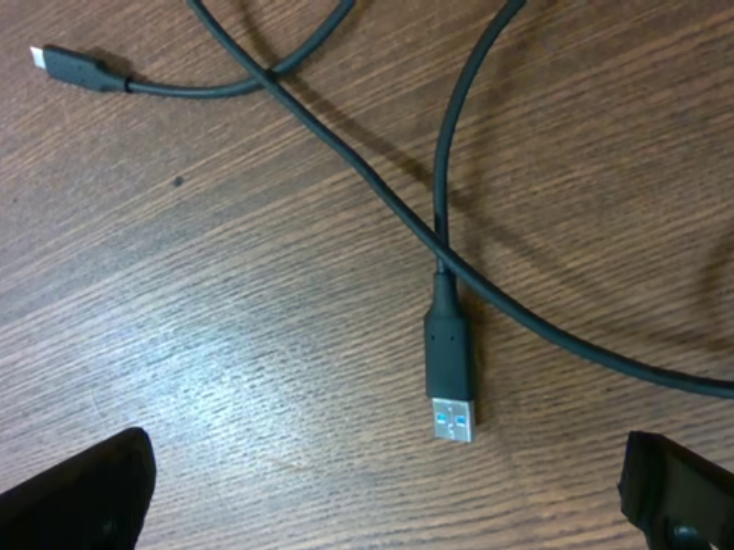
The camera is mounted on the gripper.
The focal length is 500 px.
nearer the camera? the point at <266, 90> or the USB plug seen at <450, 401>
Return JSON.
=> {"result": "USB plug seen at <450, 401>"}
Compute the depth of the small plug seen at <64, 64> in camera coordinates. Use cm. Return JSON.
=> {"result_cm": 19.4}
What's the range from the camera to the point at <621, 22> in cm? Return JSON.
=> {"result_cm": 13.9}
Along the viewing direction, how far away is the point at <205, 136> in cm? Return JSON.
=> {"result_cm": 18.4}
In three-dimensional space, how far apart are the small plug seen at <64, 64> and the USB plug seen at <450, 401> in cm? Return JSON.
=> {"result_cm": 18.8}
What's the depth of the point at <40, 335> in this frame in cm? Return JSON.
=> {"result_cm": 20.6}
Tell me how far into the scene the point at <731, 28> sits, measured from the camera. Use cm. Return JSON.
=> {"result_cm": 12.9}
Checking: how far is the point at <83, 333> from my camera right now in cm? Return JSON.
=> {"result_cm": 19.9}
